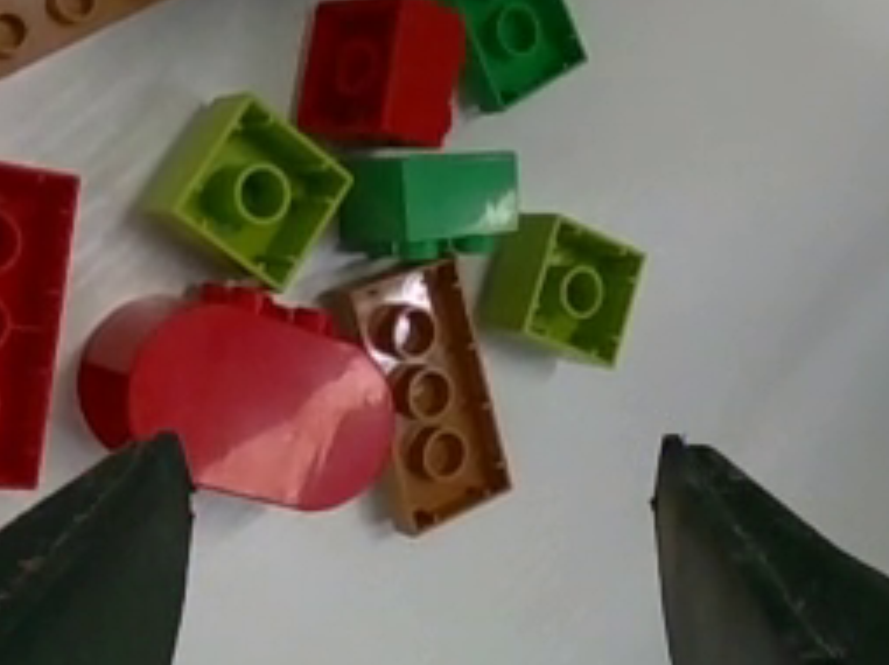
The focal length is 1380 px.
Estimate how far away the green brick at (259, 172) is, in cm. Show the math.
Real size ~ 3.2 cm
Endpoints: (211, 246), (290, 126)
Size in pixels = sqrt((290 - 211)**2 + (246 - 126)**2) = 144 px
Depth = focal length * real size / size in pixels = 1380 * 3.2 / 144 = 30.7 cm
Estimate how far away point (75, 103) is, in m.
0.294
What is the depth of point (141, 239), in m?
0.304
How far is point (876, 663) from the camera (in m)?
0.084
